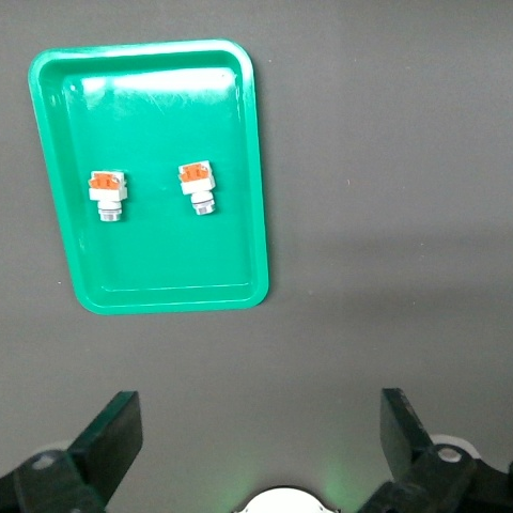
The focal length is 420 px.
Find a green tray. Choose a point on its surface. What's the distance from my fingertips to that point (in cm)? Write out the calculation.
Where the fingertips would meet: pixel (262, 417), depth ≈ 16.4 cm
Green tray: pixel (141, 111), depth ≈ 51.5 cm
Forward = object depth - fingertip depth = 51.5 - 16.4 = 35.1 cm
Right of the fingertips ≈ -17.3 cm
Down from the fingertips ≈ -24.9 cm
Straight-line distance = √(forward² + right² + down²) = √(35.1² + (-17.3)² + (-24.9)²) = 46.4 cm
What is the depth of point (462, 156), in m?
0.528
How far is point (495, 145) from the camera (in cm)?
52.4
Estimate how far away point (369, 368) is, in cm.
61.9
